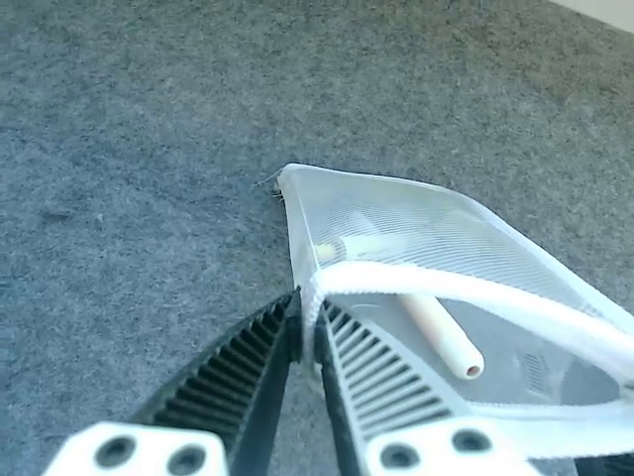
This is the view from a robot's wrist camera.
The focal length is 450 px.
the spot at pixel (504, 299) range from camera (millimeters): 122
true distance the spot at pixel (504, 299) to the spot at pixel (316, 416) (millimeters): 179
depth reading for the spot at pixel (487, 29) (millimeters): 369
